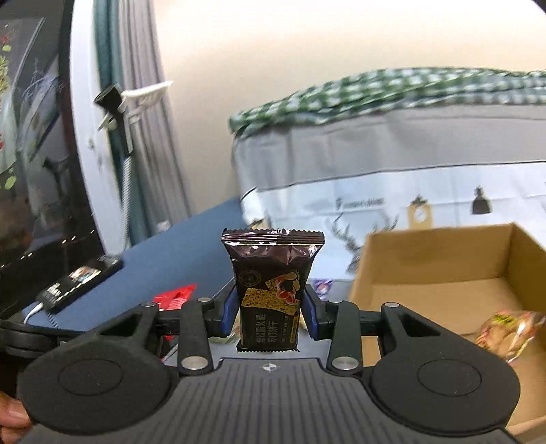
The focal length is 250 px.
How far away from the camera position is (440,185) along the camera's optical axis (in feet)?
1.678

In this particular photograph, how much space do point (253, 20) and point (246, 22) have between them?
3.1 cm

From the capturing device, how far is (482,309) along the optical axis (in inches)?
10.77

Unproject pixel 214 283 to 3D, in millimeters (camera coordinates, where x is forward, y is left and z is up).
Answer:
(512, 115, -111)

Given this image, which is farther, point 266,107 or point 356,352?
point 266,107

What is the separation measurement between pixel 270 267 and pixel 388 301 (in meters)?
0.339

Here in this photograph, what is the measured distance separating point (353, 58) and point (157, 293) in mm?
865

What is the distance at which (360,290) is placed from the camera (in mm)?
307

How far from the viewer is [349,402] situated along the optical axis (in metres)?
0.043

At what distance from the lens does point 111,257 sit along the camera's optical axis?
39.2 cm

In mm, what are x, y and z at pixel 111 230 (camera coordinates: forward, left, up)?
(1013, 730, -4)

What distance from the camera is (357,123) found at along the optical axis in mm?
600

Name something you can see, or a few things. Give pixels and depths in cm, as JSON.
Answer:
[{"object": "cardboard box", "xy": [440, 260], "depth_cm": 35.9}, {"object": "dark biscuit packet", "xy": [271, 290], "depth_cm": 11.8}]

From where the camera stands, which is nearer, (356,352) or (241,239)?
(356,352)

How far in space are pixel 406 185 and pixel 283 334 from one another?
562 millimetres

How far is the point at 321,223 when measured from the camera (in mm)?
668

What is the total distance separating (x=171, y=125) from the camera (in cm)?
101.8
